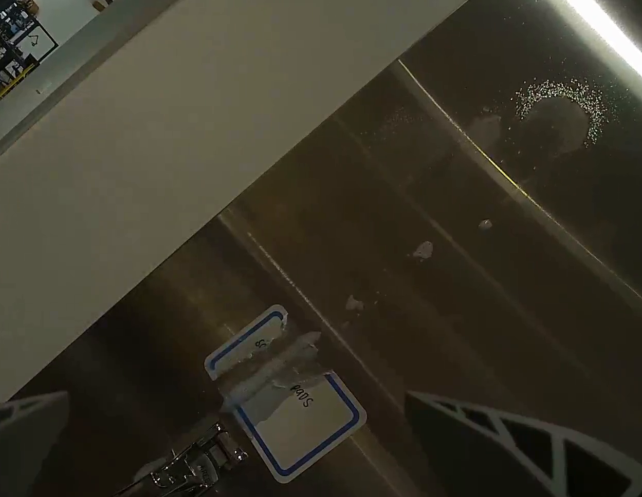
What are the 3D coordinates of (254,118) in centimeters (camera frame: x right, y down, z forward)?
(-5.5, -11.4, 43.3)

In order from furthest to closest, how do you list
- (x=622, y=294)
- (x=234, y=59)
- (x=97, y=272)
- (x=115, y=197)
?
1. (x=234, y=59)
2. (x=115, y=197)
3. (x=97, y=272)
4. (x=622, y=294)

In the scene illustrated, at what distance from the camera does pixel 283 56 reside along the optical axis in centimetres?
45.7

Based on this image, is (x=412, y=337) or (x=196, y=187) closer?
(x=412, y=337)

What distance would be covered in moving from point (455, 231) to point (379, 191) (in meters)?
0.052

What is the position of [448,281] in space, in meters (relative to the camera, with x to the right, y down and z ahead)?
(0.070, 0.018, 0.281)

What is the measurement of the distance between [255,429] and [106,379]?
10.7 cm

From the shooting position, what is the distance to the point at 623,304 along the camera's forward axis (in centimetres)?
25.7

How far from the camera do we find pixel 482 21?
1.168 ft

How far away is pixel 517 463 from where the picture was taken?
0.080 m

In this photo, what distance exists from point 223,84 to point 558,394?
0.371m

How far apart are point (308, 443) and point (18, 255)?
337mm

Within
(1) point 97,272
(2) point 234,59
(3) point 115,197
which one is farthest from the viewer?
(2) point 234,59

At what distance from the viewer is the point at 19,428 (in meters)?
0.079

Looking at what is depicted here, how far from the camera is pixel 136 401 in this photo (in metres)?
0.287

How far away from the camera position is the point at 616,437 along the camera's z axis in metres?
0.232

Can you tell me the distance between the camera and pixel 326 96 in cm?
42.6

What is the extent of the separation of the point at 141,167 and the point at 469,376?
32.8cm

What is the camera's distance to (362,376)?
26.8cm

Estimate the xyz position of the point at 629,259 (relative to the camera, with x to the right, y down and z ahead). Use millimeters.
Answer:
(162, 5, 266)

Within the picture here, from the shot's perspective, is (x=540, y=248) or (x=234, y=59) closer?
(x=540, y=248)

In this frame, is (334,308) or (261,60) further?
(261,60)

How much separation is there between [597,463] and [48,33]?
15.580 ft
